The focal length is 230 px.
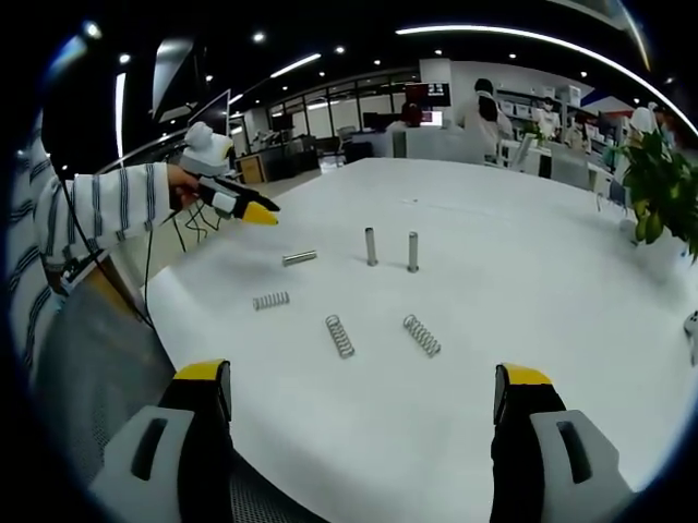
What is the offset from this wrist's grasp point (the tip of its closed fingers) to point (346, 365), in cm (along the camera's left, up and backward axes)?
(1.6, -3.8, -9.1)

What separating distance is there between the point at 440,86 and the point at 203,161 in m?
3.420

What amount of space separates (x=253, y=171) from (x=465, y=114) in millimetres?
4400

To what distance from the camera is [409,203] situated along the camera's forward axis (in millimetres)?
545

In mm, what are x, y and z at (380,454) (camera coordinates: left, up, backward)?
(-17, -151, -139)

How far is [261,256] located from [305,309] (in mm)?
192

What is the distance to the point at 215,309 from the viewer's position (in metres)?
0.304

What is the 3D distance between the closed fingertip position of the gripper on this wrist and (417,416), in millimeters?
89

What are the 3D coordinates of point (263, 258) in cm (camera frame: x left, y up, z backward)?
(17.9, 1.4, -41.2)

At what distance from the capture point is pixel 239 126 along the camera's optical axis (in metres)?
4.602

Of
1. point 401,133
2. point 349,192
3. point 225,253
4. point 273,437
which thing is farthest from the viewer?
point 401,133

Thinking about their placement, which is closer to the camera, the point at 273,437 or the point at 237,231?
the point at 273,437

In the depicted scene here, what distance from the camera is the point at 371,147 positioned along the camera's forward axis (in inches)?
169.42

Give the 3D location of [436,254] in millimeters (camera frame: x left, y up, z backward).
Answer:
(-125, 19, -354)

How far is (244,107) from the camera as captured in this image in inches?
174.78

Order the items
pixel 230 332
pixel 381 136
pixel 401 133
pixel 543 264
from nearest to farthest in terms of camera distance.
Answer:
pixel 230 332 → pixel 543 264 → pixel 401 133 → pixel 381 136

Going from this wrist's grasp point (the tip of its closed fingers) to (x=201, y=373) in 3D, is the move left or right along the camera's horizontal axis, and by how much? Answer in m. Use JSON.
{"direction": "left", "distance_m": 0.057}

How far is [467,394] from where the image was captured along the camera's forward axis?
0.169m

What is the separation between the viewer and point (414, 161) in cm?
100.8

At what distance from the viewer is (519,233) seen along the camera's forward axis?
37.9cm

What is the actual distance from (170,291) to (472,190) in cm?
81.8

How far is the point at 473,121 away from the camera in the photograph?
1.826 meters

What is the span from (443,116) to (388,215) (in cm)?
314.7

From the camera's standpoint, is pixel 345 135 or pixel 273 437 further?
pixel 345 135

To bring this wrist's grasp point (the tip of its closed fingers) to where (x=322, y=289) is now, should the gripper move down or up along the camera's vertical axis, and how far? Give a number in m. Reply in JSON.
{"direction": "up", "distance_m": 0.030}

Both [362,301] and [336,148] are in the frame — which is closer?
[362,301]

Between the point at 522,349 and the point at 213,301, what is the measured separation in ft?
1.430
